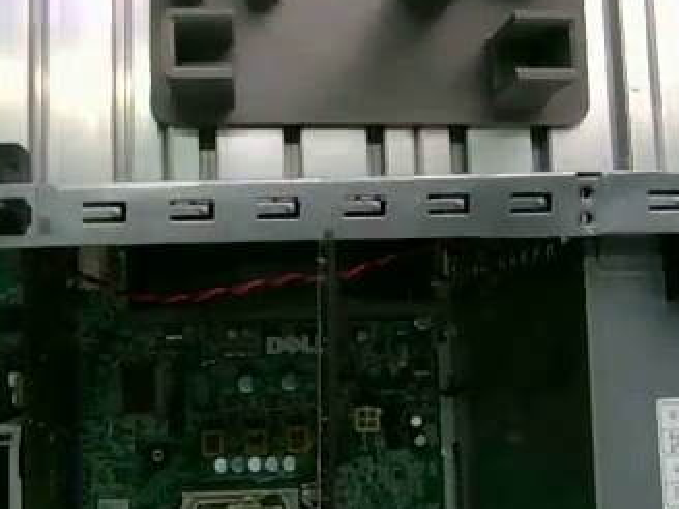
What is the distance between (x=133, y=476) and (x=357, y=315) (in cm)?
12.1

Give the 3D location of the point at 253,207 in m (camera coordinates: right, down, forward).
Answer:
(-0.022, -0.012, 0.208)

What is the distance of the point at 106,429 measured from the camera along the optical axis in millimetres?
349

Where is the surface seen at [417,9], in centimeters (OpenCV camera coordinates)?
(3.6, -11.6, 39.4)

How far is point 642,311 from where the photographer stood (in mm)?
235

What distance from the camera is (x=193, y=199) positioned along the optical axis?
20.6 cm

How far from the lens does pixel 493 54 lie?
0.387 meters

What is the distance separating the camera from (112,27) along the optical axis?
0.379 m

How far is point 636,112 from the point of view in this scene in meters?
0.407

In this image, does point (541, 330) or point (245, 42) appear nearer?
point (541, 330)

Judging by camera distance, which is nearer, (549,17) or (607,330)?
(607,330)

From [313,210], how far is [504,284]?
117mm

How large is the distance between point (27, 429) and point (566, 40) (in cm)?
27.3

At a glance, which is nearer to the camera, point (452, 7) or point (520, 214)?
point (520, 214)

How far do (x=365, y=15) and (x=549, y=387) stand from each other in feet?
0.684

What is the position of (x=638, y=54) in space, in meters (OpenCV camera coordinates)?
(0.144, -0.097, 0.408)

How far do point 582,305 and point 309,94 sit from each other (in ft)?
0.628

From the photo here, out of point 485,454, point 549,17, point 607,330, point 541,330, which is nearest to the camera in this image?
point 607,330

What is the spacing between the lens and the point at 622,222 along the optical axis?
222 millimetres

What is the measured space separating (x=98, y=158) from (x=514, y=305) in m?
0.199

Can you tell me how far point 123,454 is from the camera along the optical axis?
0.349 m

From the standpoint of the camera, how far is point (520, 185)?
218mm

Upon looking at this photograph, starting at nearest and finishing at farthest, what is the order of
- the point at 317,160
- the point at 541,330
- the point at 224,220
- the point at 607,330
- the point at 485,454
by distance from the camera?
the point at 224,220 < the point at 607,330 < the point at 541,330 < the point at 485,454 < the point at 317,160
